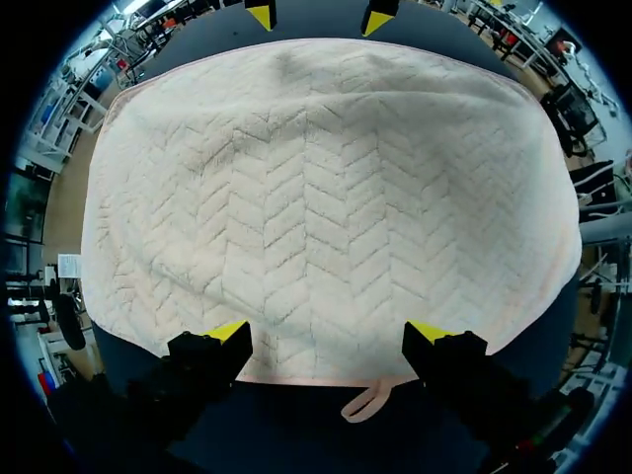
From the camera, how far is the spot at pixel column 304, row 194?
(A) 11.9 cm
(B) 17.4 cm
A

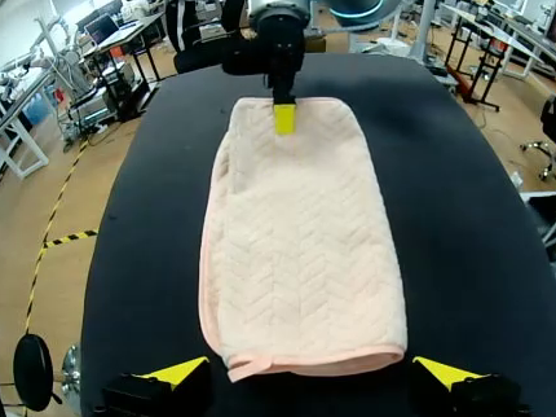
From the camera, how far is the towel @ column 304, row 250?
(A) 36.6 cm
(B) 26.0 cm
B

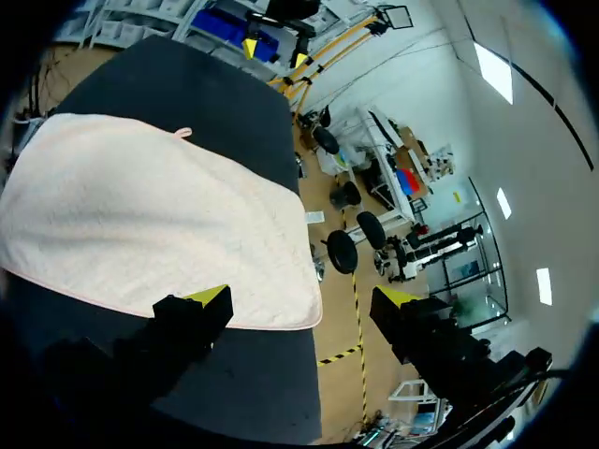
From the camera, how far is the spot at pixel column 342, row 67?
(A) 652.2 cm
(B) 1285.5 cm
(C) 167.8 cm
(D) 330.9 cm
C

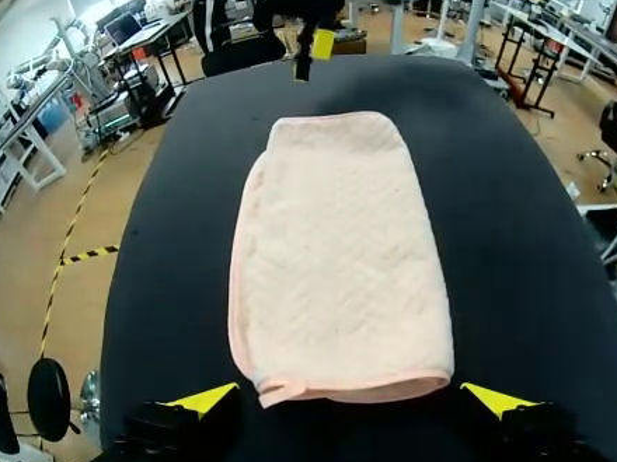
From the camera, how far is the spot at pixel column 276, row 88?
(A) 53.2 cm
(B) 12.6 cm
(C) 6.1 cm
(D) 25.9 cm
A

